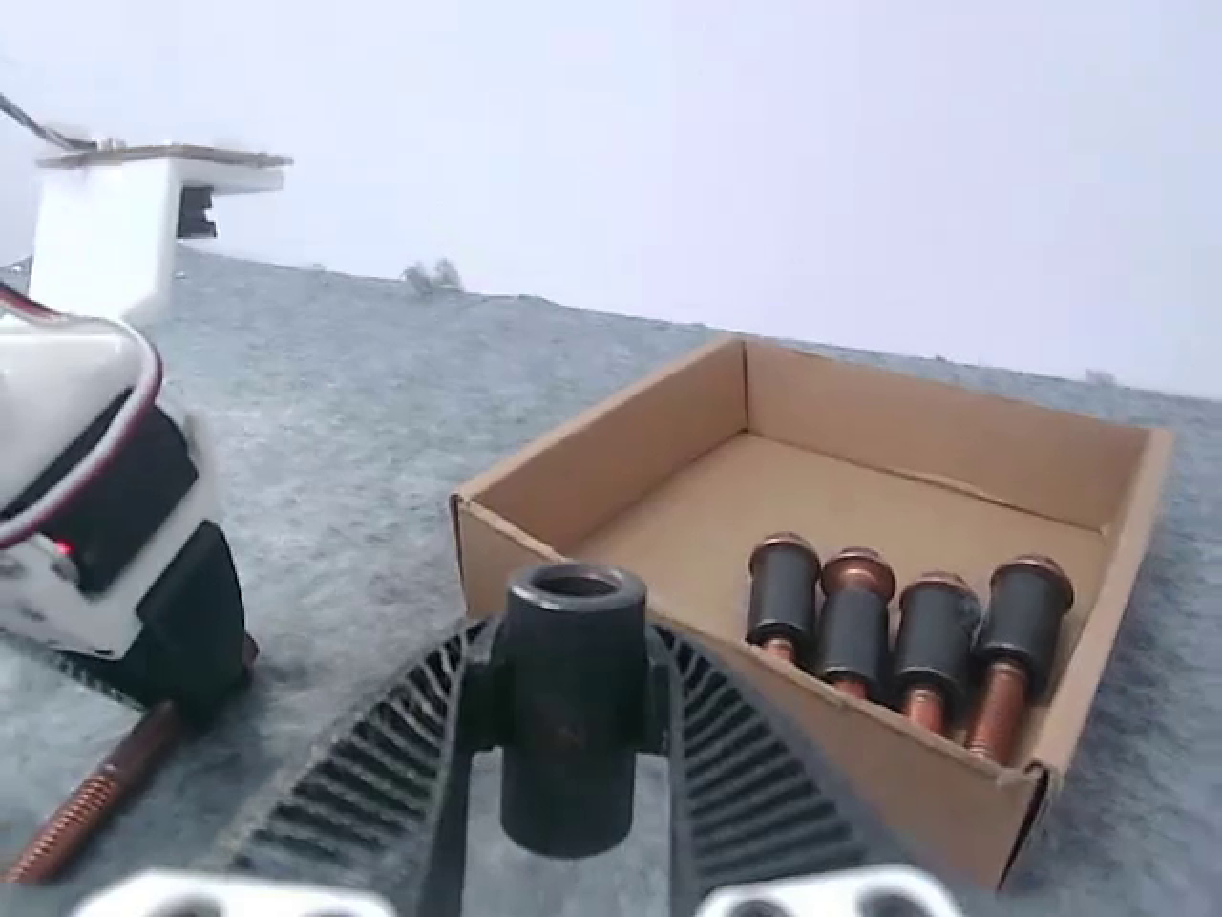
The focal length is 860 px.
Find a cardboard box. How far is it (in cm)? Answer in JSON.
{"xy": [749, 440], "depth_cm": 34.5}
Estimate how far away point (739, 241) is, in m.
0.46
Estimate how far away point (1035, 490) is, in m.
0.29
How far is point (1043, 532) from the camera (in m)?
0.29
